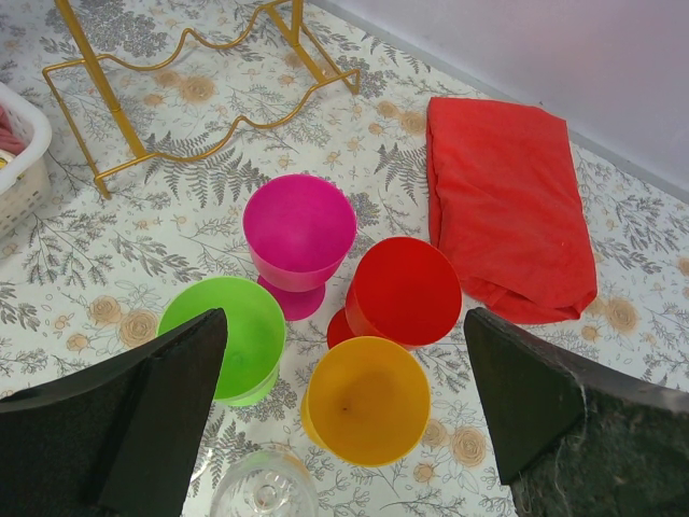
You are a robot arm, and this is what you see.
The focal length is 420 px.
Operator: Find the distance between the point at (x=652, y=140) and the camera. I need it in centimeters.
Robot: It's about 60.7cm away.
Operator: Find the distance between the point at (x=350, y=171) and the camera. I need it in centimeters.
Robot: It's about 53.5cm away.
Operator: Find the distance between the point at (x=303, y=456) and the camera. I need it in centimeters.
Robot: It's about 41.0cm away.
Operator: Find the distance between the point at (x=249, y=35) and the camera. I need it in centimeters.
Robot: It's about 59.1cm away.
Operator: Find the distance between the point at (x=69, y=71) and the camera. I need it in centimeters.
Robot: It's about 52.1cm away.
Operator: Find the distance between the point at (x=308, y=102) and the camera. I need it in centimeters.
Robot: It's about 56.4cm away.
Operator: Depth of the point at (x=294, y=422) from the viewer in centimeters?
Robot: The depth is 41.8cm.
